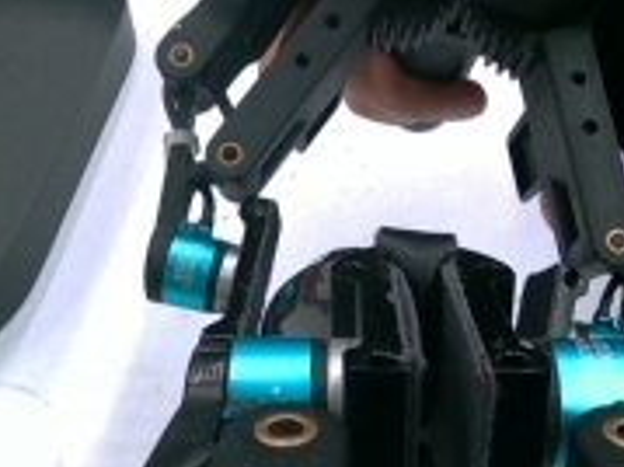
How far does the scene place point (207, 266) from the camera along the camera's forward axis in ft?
0.482

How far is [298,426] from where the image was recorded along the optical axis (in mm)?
71

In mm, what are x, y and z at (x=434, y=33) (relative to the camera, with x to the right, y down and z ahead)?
(27, -43, 166)

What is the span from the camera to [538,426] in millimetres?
77

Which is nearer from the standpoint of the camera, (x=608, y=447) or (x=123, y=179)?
(x=608, y=447)

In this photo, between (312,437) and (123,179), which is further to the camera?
(123,179)

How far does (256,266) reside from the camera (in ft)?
0.487

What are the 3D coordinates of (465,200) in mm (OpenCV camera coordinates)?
(76, -16, 372)

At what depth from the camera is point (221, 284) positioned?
14.8cm

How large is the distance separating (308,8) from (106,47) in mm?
296

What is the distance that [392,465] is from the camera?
0.260ft

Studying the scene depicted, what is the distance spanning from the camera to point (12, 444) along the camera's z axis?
289 millimetres

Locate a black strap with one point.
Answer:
(458, 315)

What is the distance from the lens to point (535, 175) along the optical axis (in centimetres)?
16.2

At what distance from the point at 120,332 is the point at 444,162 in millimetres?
180

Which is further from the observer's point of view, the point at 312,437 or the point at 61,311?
the point at 61,311

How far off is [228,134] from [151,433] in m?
0.177

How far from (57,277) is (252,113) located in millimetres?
216
